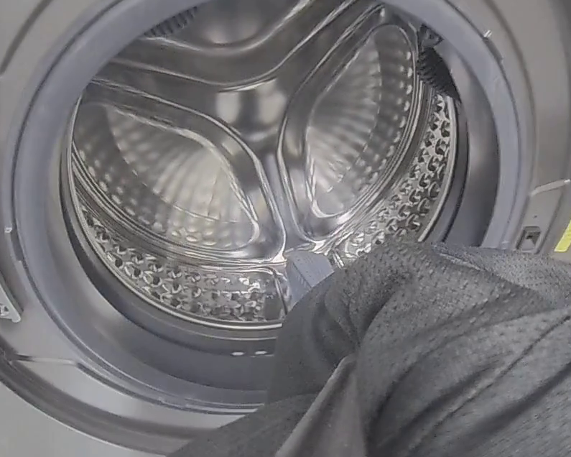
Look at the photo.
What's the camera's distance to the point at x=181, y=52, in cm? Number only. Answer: 41.6
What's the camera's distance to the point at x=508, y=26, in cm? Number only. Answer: 16.9
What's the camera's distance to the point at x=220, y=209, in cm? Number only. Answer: 54.8
